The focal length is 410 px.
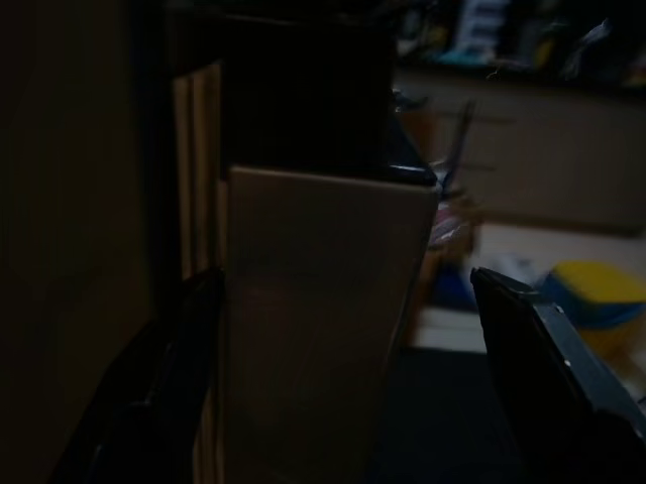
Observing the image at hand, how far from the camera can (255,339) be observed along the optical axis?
104mm

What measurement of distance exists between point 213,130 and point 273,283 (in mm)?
36

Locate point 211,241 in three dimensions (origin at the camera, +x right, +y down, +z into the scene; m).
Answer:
(-0.028, 0.001, 0.098)

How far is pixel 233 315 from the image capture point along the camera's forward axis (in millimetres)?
100

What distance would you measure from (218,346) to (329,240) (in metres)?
0.04

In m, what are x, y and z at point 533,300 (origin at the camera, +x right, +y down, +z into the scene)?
(0.041, 0.013, 0.083)

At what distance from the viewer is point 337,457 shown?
0.400 ft

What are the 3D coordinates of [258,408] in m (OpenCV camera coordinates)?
(-0.019, 0.048, 0.114)

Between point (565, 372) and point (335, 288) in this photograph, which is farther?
point (335, 288)

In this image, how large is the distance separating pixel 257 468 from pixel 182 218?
3.16 inches

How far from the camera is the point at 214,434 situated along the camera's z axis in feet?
0.39

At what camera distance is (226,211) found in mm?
87

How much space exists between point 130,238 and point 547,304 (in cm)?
8.7

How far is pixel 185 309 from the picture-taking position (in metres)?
0.09

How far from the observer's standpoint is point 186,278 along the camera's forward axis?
0.10m

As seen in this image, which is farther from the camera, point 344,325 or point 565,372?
point 344,325

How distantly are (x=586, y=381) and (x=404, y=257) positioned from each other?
40 mm

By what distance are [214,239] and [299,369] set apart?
4.1 cm

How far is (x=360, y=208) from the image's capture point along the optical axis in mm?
85

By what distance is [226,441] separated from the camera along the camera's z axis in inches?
4.67

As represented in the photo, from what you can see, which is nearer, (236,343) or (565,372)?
(565,372)
